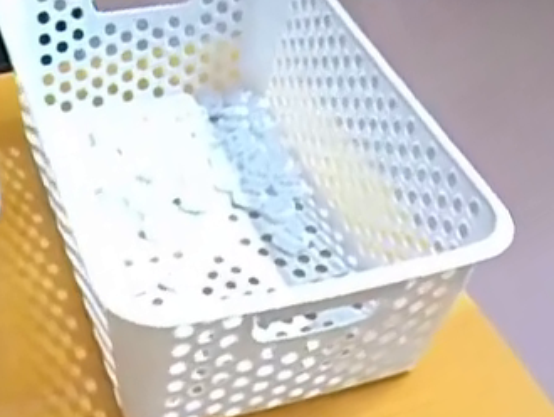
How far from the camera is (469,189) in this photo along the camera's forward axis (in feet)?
1.616

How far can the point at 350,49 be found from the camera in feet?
1.952

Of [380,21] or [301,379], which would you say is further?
[380,21]

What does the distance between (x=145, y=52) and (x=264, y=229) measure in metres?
0.157

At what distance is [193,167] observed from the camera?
2.087ft

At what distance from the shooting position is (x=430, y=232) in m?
0.528

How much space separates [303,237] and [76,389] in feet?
0.579

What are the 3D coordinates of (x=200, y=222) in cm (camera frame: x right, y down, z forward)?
(-4.8, 0.9, 60.1)

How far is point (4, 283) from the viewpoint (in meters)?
0.557

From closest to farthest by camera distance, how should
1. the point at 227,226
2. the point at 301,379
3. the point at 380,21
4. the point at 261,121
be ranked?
the point at 301,379 < the point at 227,226 < the point at 261,121 < the point at 380,21

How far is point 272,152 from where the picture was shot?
654 millimetres

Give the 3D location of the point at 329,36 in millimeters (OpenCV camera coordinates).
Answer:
(33, -108, 610)

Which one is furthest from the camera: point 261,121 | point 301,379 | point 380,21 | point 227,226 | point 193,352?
point 380,21

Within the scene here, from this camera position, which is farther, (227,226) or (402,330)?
(227,226)

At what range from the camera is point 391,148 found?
558 millimetres

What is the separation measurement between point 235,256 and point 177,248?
37 mm

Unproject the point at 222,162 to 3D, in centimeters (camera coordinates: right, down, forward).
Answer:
(-3.7, -3.1, 64.2)

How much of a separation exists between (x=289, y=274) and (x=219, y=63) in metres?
0.185

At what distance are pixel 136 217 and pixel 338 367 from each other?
7.00 inches

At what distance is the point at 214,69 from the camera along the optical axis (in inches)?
27.07

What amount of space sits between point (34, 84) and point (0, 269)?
5.51 inches

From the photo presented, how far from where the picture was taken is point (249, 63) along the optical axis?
0.690 m

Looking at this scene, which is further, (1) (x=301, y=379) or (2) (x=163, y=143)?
(2) (x=163, y=143)
